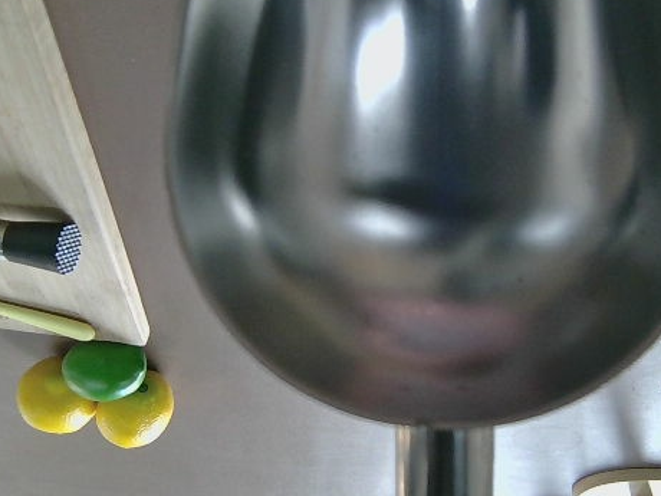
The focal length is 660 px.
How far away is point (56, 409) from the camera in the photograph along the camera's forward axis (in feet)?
1.890

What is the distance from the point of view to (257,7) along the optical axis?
5.45 inches

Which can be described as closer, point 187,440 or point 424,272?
point 424,272

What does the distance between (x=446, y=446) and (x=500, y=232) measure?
0.131 feet

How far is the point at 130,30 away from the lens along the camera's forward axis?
1.059 feet

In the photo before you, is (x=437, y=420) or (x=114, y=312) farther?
(x=114, y=312)

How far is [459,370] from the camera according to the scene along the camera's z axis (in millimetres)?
118

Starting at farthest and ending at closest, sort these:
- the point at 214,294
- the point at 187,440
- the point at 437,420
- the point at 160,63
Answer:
the point at 187,440
the point at 160,63
the point at 214,294
the point at 437,420

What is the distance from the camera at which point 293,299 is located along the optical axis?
129 mm

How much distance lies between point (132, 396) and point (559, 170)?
519mm

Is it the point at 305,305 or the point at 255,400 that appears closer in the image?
the point at 305,305

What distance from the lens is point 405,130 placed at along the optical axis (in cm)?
12.6

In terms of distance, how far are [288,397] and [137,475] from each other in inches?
14.68

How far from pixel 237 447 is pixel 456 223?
2.264ft

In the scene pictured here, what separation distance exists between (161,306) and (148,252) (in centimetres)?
7.2

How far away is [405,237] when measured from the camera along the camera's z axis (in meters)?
0.123

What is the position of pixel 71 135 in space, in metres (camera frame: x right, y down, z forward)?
(-0.136, -0.059, 0.365)

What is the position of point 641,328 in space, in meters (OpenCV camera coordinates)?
(0.062, 0.016, 0.129)

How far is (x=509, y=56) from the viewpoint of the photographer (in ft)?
0.414

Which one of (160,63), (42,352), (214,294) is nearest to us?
(214,294)

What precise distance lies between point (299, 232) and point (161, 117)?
0.258m

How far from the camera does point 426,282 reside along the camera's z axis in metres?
0.121

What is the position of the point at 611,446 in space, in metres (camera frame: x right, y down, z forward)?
(0.279, 0.197, 0.636)
